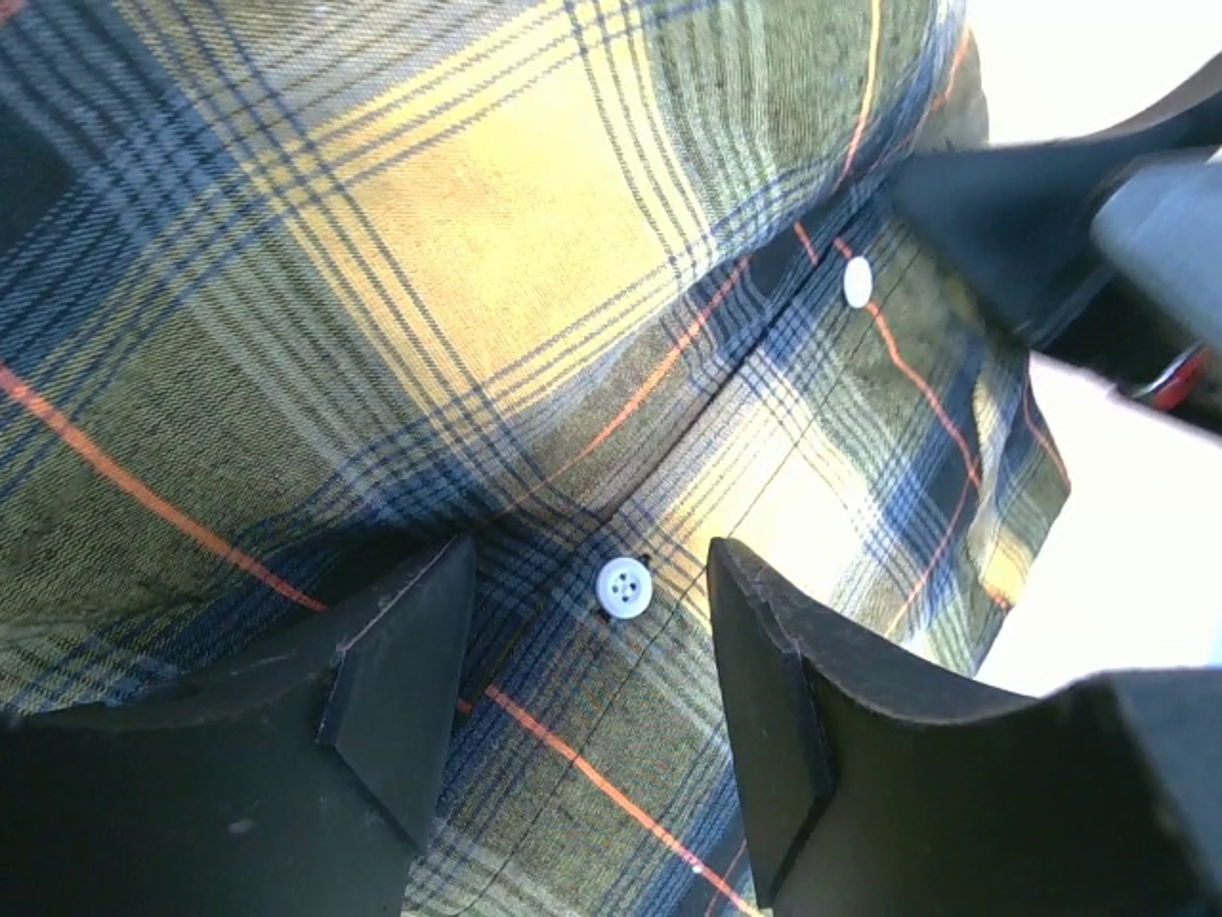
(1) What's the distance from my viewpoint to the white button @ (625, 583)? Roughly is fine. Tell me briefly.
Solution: Somewhere near 7 inches.
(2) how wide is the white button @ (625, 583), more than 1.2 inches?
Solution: nope
